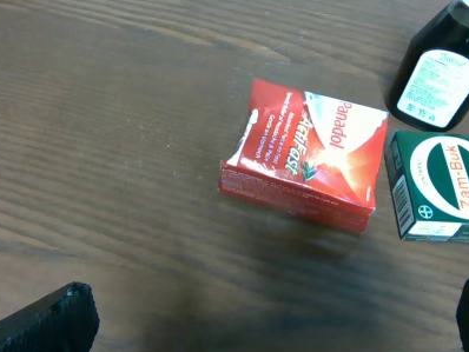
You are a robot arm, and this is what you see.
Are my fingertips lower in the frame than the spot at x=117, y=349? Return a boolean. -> False
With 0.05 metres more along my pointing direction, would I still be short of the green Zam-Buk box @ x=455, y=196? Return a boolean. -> True
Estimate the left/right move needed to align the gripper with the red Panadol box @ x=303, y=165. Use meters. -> Right by 0.020 metres
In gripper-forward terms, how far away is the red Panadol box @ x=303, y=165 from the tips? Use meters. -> 0.115 metres
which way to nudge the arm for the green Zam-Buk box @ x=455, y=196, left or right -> Right
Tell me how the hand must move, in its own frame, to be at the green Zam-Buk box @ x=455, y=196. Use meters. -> Right by 0.104 metres; down by 0.036 metres; forward by 0.111 metres
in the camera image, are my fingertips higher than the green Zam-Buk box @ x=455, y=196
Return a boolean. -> False
